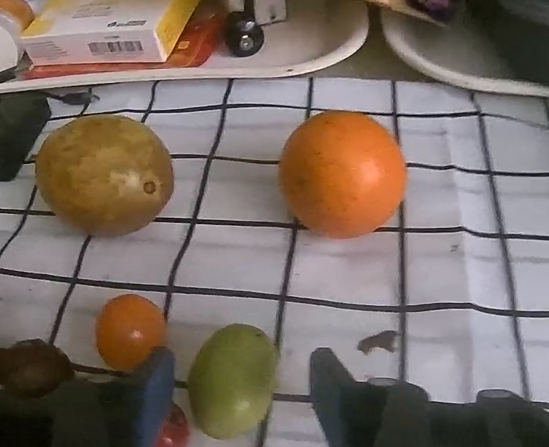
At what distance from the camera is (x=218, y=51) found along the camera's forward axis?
320 mm

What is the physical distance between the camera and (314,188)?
7.74 inches

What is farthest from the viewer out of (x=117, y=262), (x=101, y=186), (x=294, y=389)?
(x=117, y=262)

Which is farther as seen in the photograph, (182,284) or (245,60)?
(245,60)

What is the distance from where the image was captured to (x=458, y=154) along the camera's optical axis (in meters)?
0.246

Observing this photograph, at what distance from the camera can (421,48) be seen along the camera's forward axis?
0.287 metres

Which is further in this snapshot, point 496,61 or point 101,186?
point 496,61

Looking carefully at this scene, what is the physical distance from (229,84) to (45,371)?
0.193 meters

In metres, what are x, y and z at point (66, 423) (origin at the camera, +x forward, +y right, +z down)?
(0.074, -0.033, 0.032)

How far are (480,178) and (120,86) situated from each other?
21.9 cm

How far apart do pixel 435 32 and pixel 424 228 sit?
147 millimetres

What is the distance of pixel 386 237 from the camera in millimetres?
217

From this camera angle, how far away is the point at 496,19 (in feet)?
0.846

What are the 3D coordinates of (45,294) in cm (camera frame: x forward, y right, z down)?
(21.4, -10.2, 3.2)

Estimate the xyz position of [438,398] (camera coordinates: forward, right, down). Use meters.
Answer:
(0.169, 0.059, 0.061)

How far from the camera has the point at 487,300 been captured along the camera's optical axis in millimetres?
193

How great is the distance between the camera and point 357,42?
0.291 meters

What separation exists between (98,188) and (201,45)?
0.160m

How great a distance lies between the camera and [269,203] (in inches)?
9.29

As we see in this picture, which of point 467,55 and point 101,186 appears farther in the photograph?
point 467,55

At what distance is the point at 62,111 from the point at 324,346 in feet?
0.736

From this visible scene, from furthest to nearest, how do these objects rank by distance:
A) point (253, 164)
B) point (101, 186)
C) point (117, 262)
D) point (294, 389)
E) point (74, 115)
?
point (74, 115), point (253, 164), point (117, 262), point (101, 186), point (294, 389)

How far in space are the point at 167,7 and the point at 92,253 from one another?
0.173 m
